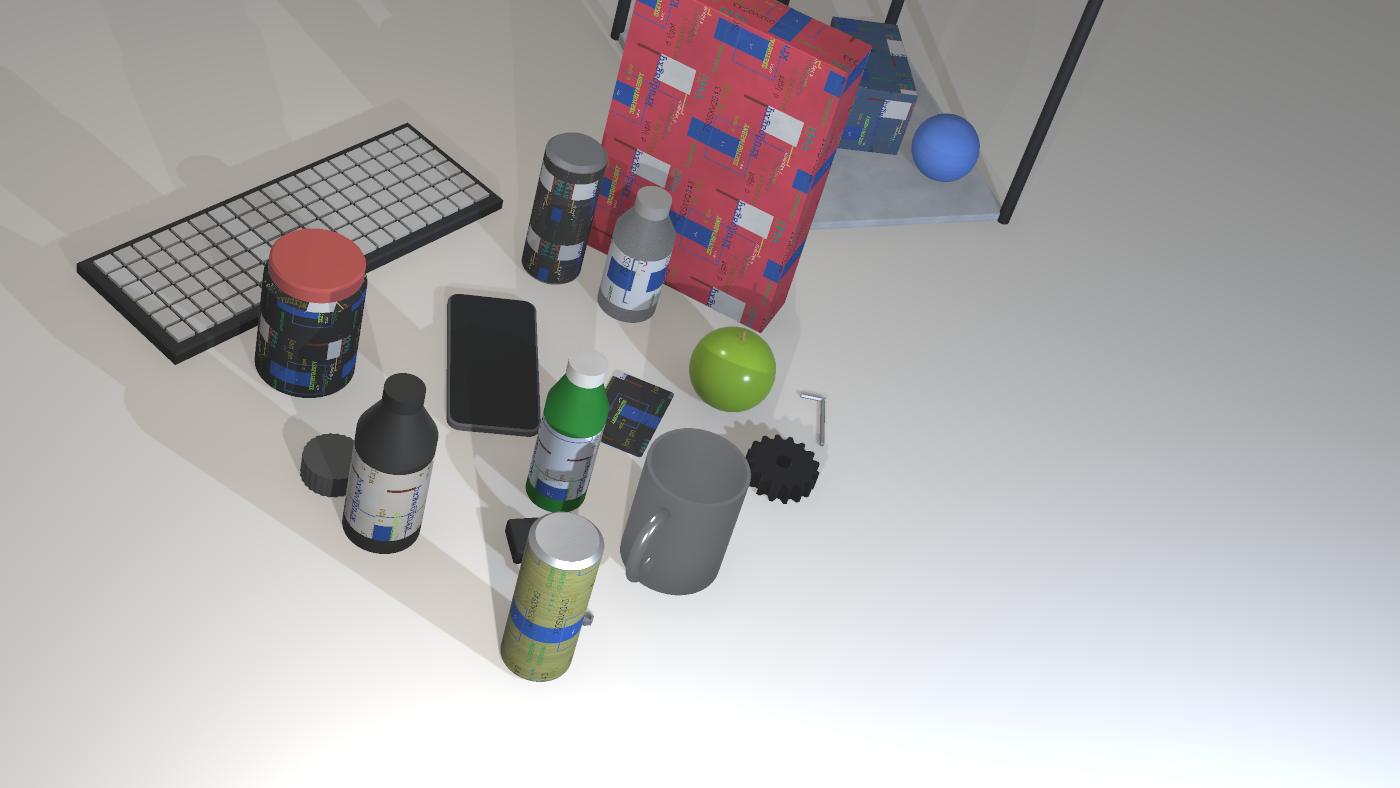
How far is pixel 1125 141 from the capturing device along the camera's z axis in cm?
215.2

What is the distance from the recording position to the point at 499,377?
1680mm

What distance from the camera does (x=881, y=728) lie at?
4.983ft

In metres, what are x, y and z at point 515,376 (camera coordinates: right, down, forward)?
(-0.152, -0.014, 1.685)

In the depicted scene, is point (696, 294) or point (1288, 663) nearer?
point (1288, 663)

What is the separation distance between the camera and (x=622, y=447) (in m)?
1.67

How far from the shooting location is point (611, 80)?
2024 mm

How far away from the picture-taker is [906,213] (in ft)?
6.43

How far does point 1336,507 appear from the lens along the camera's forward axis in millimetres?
1811

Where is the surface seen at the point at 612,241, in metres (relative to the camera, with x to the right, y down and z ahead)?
(-0.075, -0.130, 1.740)

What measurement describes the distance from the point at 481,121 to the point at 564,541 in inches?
25.62

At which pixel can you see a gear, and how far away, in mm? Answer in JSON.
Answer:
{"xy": [782, 469], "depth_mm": 1664}

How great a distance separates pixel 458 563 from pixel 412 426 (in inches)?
5.34

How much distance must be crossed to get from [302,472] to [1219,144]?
1.12 meters

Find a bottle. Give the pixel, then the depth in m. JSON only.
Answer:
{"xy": [569, 434], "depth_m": 1.538}

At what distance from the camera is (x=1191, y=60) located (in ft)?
7.54

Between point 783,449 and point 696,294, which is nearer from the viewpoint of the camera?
point 783,449

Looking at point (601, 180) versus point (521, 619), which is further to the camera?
point (601, 180)

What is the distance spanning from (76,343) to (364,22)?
1.743 feet
